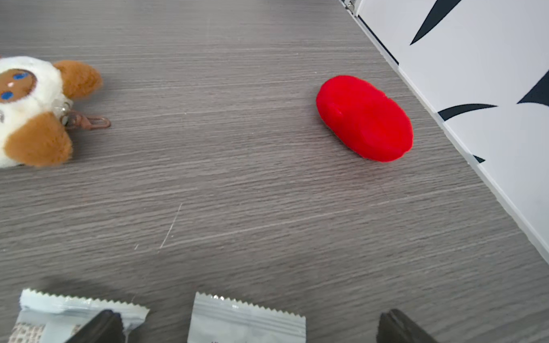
1. For this image, is pixel (237, 297) less than 6.9 cm away from the camera?
Options: Yes | No
No
2. Tell me the distance from the viewpoint to pixel (84, 19).
Options: 83.8 cm | 15.0 cm | 26.6 cm | 47.2 cm
26.6 cm
3. Depth of pixel (113, 124) from the viewer?
Options: 9.0 cm | 19.1 cm
19.1 cm
4. Which of these is closer to the viewer: pixel (119, 137) or pixel (68, 215)?
Options: pixel (68, 215) | pixel (119, 137)
pixel (68, 215)
5. How far off is pixel (68, 215) from pixel (333, 195)?
Options: 34.9 cm | 16.5 cm | 7.9 cm | 3.7 cm
16.5 cm
6. Find the real distance, not the image one, between pixel (101, 87) and pixel (237, 297).
Options: 9.2 cm | 4.5 cm | 18.6 cm
18.6 cm
